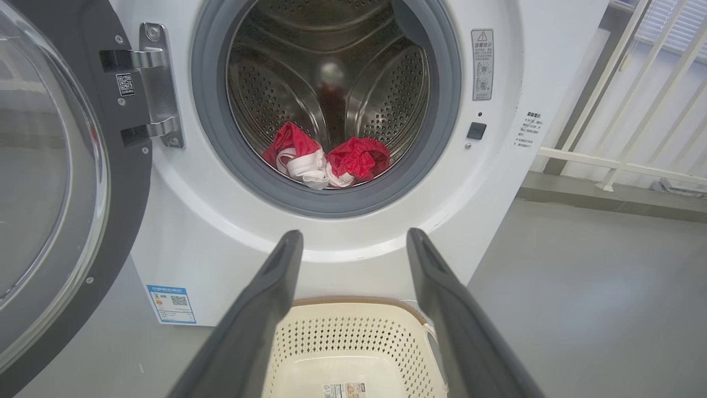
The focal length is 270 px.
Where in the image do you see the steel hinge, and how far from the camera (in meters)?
(157, 83), 0.301 meters

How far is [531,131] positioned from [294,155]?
0.35m

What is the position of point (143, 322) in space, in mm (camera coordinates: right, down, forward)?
(-404, 211, 502)

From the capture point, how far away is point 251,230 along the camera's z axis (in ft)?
1.42

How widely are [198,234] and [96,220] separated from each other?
157 mm

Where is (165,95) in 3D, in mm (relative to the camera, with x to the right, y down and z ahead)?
(-224, -140, 312)

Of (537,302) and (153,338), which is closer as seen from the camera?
(153,338)

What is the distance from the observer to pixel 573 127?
1.25 m

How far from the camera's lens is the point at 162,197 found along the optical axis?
35.9 cm

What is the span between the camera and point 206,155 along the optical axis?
0.36m

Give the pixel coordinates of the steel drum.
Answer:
(332, 83)

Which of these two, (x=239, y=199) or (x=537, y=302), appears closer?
(x=239, y=199)

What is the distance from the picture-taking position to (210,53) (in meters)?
0.30

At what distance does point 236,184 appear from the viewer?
0.39 m

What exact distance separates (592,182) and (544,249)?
27.41 inches

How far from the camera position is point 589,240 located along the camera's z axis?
4.016 feet

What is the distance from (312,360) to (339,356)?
2.44 inches

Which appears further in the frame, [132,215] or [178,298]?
[178,298]

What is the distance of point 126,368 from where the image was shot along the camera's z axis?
1.427 ft
